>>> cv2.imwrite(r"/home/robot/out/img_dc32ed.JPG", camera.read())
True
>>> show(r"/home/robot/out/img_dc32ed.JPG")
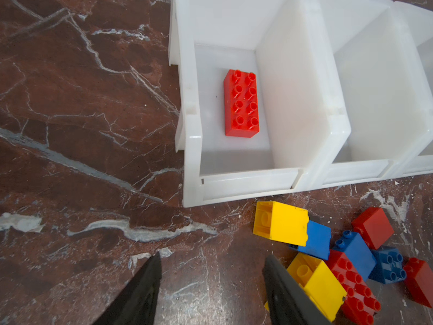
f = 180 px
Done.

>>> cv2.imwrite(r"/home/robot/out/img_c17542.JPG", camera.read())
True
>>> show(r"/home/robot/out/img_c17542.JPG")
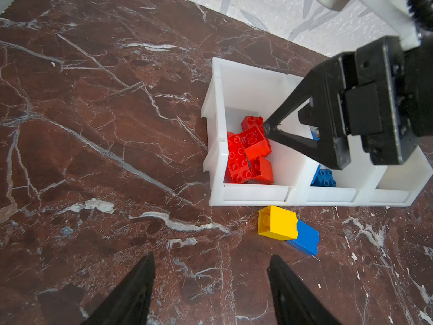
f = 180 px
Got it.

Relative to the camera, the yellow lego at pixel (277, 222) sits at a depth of 235 millimeters.
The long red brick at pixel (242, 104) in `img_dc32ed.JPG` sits 188 millimeters from the camera.
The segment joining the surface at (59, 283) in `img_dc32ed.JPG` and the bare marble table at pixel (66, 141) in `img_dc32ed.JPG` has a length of 107 millimeters.
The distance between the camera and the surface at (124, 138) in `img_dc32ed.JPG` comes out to 172 millimeters.
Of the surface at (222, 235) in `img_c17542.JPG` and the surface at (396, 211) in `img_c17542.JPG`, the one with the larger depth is the surface at (396, 211) in `img_c17542.JPG`.
